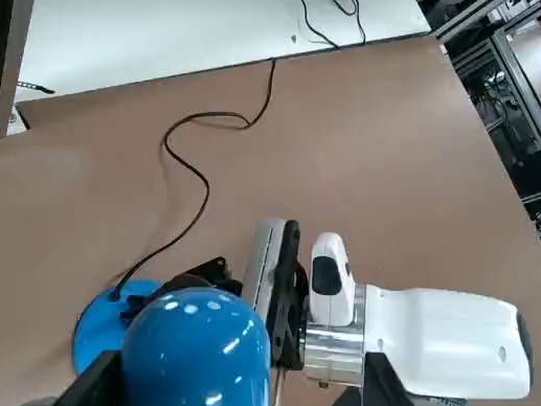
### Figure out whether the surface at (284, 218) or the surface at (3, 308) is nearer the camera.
The surface at (3, 308).

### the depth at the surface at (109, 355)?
Around 5.1 inches.

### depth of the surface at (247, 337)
Around 5.2 inches.

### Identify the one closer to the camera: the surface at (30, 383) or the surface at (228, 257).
The surface at (30, 383).

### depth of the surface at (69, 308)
Around 16.2 inches.

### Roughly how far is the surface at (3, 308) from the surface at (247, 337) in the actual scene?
Around 13.9 inches.

